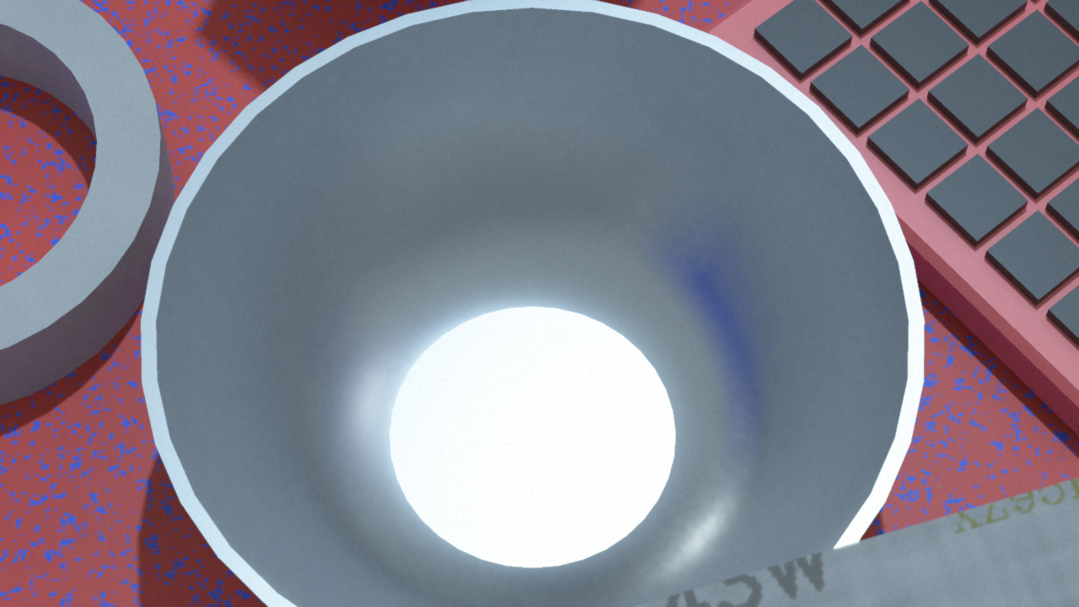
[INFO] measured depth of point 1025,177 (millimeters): 545
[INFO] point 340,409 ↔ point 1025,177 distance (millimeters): 161
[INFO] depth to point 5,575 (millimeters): 519
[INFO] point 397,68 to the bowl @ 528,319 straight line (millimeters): 64
